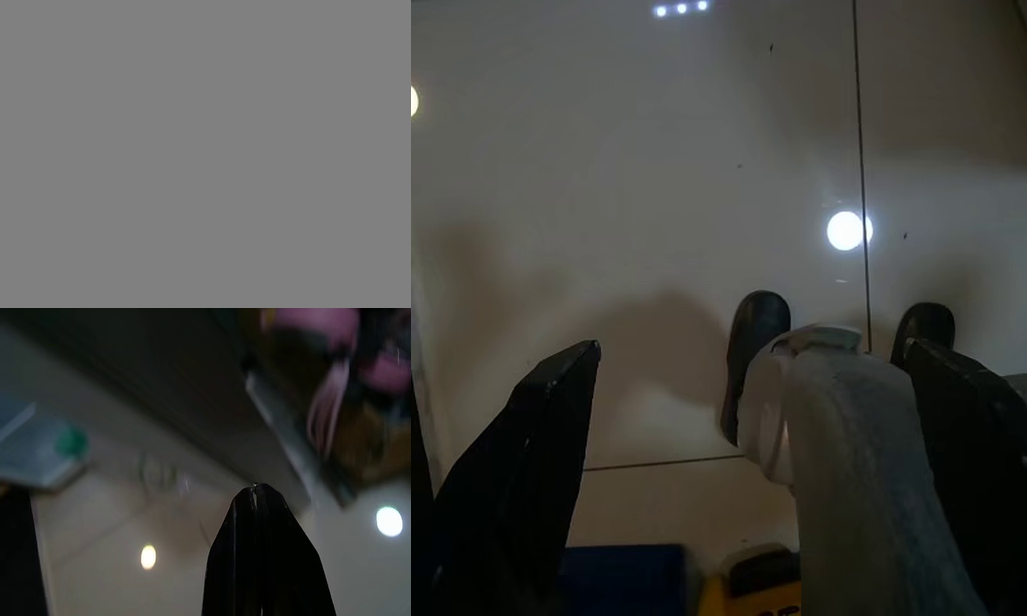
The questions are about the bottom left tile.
Input: Give me the width of the pink straps at (324, 412), please. [cm] Answer in JSON.
Output: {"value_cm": 4.6}
Input: For this image, determine the depth of the pink straps at (324, 412). [cm] Answer in JSON.
Output: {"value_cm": 45.7}
